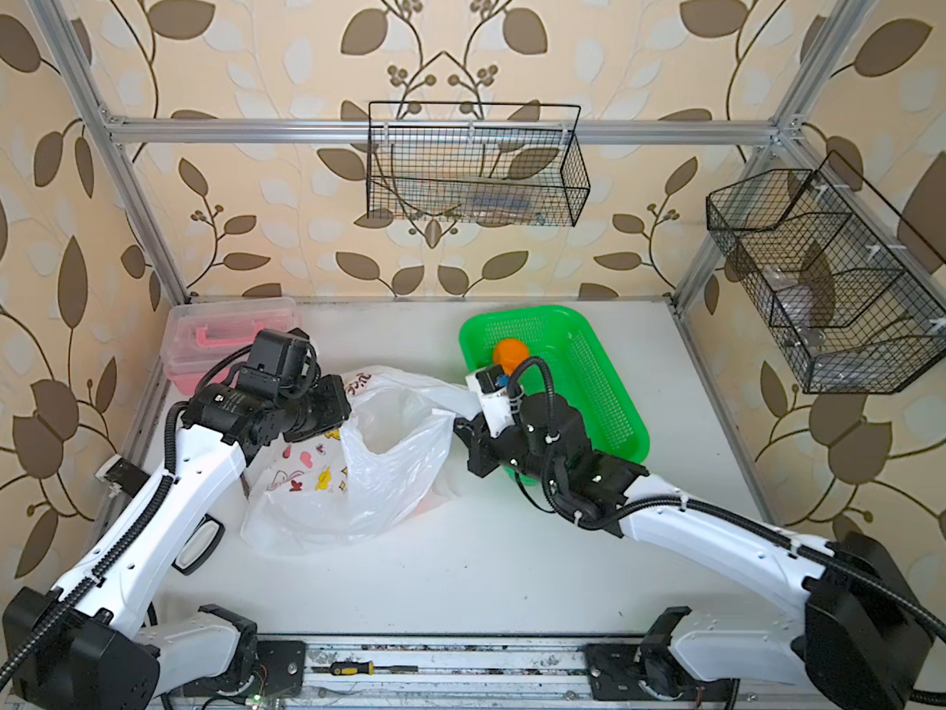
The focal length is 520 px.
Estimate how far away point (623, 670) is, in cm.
72.6
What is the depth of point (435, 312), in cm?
122.5
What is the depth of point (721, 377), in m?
1.141
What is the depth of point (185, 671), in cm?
55.5
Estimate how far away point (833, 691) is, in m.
0.446
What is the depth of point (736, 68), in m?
0.873
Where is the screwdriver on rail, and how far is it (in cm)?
(342, 668), 74.5 cm
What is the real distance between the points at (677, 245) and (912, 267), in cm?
47.5
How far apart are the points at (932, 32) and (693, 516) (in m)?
0.735
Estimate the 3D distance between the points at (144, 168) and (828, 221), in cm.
118.4
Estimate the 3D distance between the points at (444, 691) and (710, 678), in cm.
33.9
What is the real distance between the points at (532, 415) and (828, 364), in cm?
37.9
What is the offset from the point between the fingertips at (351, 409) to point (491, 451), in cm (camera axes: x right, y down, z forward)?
19.6, 4.8, -7.8
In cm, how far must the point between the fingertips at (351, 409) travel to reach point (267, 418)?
25.0
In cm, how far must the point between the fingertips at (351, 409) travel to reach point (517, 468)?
25.8
